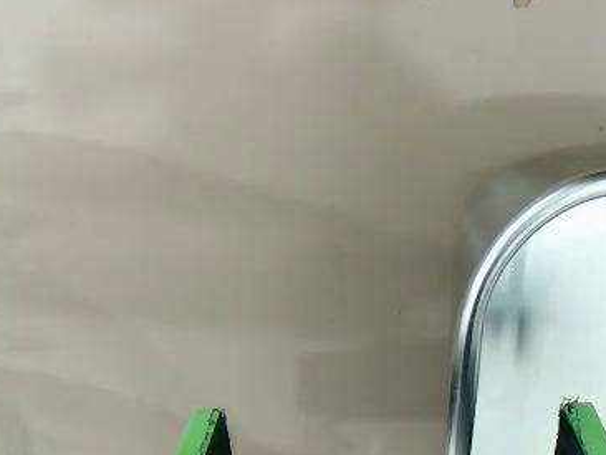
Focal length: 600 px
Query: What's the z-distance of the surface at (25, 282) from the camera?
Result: 16.6 cm.
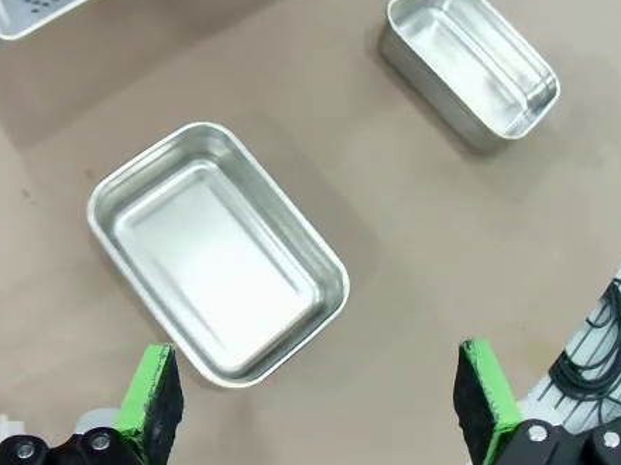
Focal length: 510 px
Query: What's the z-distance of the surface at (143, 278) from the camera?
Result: 39.3 cm.
